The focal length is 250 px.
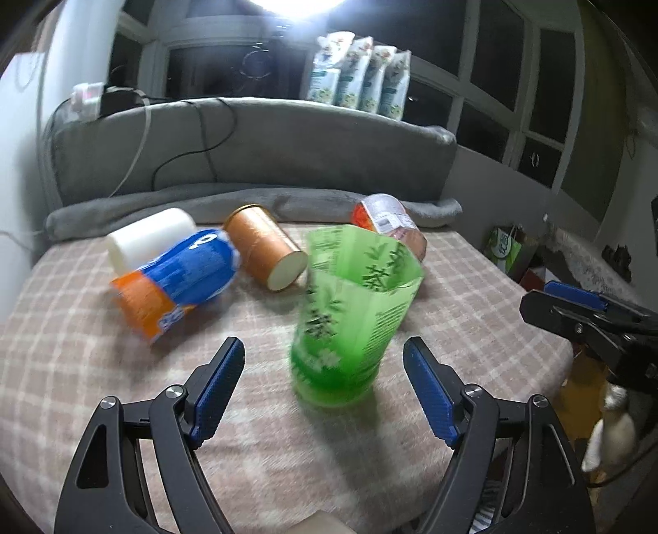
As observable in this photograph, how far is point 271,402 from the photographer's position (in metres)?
0.164

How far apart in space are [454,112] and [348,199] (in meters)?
1.310

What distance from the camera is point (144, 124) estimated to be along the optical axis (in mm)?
268

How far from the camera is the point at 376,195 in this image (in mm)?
331

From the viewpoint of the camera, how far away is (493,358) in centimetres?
22.1

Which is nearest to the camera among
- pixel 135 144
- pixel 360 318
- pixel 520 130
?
pixel 360 318

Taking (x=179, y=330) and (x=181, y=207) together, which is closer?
(x=179, y=330)

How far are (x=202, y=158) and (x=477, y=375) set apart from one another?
46.4 cm

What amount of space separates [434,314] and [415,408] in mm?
127

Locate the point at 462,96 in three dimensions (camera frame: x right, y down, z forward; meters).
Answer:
(0.814, -1.043, 1.052)

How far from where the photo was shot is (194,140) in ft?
1.036

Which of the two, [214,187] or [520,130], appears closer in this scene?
[214,187]

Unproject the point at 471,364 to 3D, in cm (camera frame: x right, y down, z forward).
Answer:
(14.8, 9.2, 21.3)

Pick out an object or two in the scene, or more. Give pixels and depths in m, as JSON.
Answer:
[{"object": "blue-and-orange packet", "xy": [181, 279], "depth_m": 0.183}, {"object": "green cup", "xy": [350, 312], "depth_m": 0.110}, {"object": "plaid blanket", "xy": [473, 295], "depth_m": 0.311}]

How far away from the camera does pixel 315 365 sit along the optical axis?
139mm

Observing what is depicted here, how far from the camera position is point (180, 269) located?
0.184m

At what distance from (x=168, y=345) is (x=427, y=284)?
0.307 metres

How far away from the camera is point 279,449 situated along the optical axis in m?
0.135
